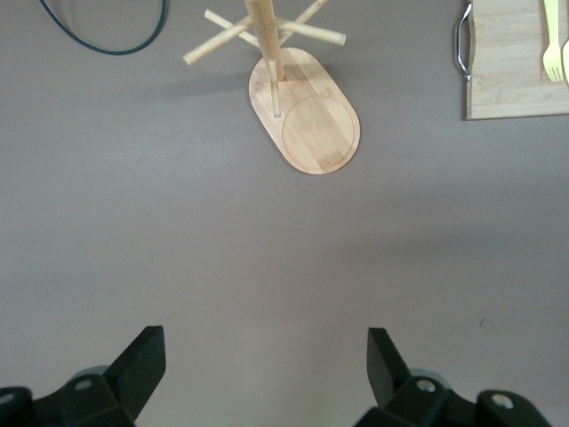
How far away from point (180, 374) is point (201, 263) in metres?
0.225

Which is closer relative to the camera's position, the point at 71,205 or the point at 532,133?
the point at 532,133

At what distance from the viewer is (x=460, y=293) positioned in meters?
0.614

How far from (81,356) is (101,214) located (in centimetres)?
28.1

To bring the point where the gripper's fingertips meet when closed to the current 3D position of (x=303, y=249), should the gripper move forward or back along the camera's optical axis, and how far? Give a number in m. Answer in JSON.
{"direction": "forward", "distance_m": 0.448}

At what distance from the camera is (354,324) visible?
24.73 inches

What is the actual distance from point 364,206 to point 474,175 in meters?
0.192

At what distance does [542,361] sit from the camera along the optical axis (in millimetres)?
627

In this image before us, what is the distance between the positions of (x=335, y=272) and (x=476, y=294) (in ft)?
0.838

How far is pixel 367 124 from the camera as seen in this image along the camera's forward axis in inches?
22.77

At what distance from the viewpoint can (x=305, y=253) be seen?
0.613 m

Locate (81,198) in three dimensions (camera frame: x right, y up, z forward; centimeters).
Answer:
(-36.8, 3.3, 61.1)

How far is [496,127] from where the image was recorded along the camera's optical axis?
1.876 feet

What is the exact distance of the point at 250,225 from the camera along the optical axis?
609 millimetres

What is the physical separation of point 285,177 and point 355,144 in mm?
129

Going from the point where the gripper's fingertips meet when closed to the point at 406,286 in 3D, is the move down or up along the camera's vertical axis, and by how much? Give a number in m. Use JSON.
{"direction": "down", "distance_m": 0.060}

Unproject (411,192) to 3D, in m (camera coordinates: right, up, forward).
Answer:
(0.213, 0.043, 0.591)

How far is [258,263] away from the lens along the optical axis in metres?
0.618

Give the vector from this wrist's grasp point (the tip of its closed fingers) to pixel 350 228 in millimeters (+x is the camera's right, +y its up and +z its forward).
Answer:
(121, 43, 439)

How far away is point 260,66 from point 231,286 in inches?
15.01

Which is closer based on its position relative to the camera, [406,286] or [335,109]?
[335,109]

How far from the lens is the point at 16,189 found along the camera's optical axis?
61.2 cm

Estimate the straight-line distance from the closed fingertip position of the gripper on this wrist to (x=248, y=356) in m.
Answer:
0.522

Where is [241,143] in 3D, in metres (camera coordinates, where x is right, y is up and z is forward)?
(-0.079, 0.126, 0.589)

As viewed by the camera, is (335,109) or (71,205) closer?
(335,109)
